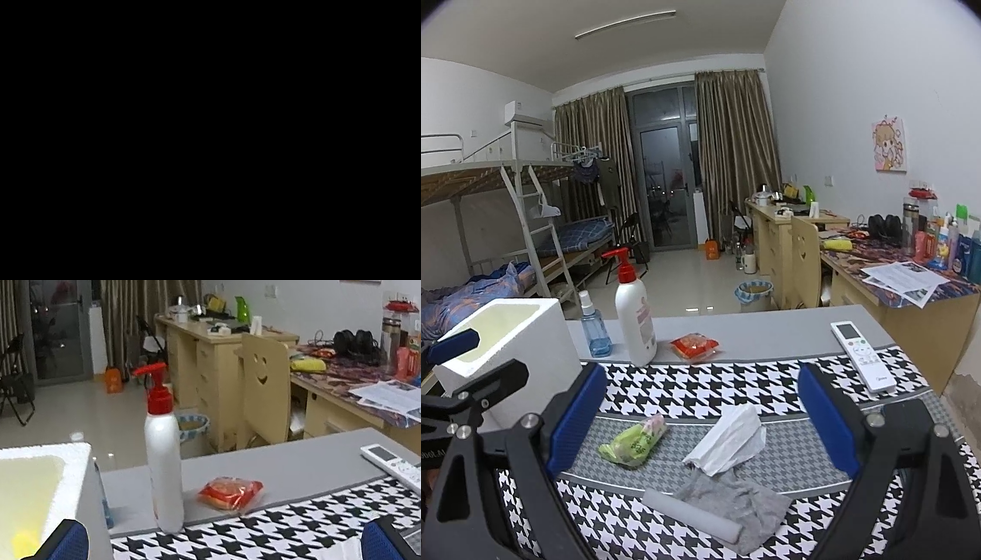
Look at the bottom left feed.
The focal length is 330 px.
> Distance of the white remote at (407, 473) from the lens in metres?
0.474 metres.
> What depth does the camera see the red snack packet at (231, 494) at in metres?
0.428 metres.
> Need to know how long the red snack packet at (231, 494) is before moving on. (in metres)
0.078 metres.
